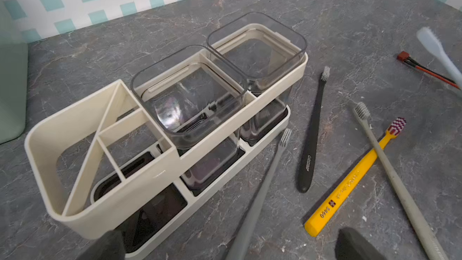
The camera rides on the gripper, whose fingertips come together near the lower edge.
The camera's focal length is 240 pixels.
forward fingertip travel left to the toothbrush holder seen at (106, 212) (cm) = 3.3
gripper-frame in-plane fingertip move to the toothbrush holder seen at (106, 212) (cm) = 6.9 to the left / 2.1 down
